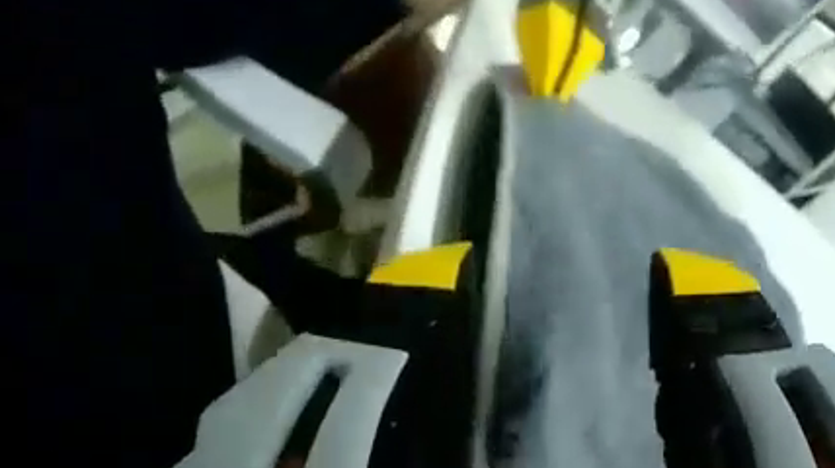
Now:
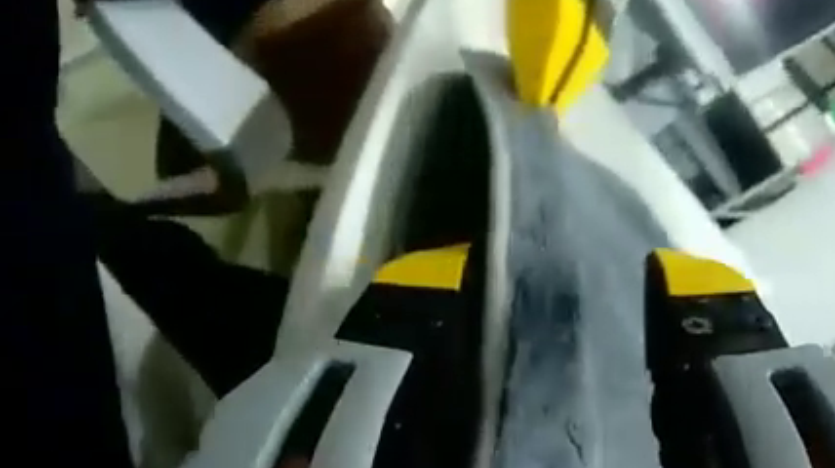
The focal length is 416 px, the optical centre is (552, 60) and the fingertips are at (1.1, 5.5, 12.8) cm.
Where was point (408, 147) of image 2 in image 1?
[461, 154]
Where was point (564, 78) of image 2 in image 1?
[561, 81]
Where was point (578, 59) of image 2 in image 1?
[572, 63]
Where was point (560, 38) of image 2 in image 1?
[554, 48]
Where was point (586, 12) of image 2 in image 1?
[576, 22]
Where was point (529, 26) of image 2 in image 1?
[532, 42]
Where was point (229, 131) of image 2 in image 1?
[317, 154]
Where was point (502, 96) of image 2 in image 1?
[522, 104]
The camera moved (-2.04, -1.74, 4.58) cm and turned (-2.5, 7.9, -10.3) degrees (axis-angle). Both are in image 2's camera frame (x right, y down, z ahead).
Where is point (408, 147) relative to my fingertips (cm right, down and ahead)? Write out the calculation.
In image 1: (461, 154)
Lens distortion: too large to triangulate
Depth by eye ≈ 14.9 cm
Right of the camera ≈ -5.5 cm
Down from the camera ≈ 3.3 cm
Offset = (right, down, depth) - fingertips = (-5.5, 3.3, 14.9) - (1.1, 5.5, 12.8) = (-6.6, -2.2, 2.1) cm
Between the fingers? no
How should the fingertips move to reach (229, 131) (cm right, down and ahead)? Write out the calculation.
In image 1: (317, 154)
Lens distortion: too large to triangulate
Depth by eye ≈ 16.5 cm
Right of the camera ≈ -16.8 cm
Down from the camera ≈ 3.7 cm
Offset = (right, down, depth) - fingertips = (-16.8, 3.7, 16.5) - (1.1, 5.5, 12.8) = (-17.9, -1.8, 3.7) cm
Between the fingers? no
